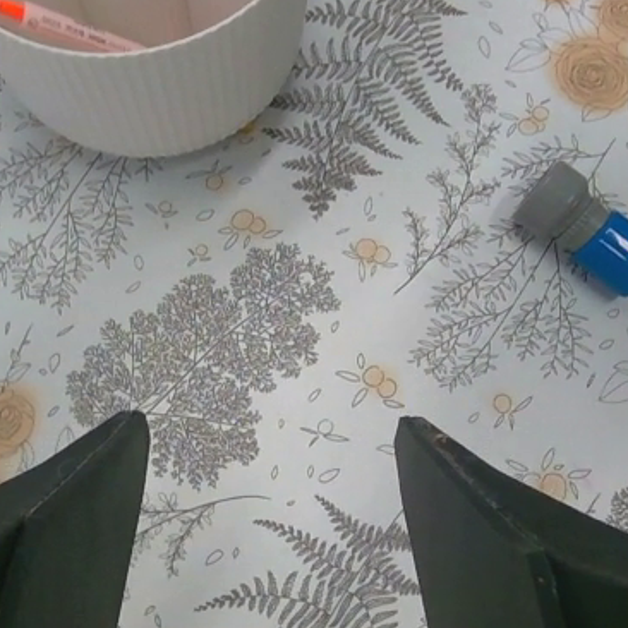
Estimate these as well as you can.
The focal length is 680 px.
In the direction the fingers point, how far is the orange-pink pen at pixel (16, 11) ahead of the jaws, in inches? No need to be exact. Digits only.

6

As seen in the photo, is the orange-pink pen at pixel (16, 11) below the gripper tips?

no

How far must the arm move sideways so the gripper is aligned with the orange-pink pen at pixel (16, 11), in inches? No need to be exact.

4 to the left

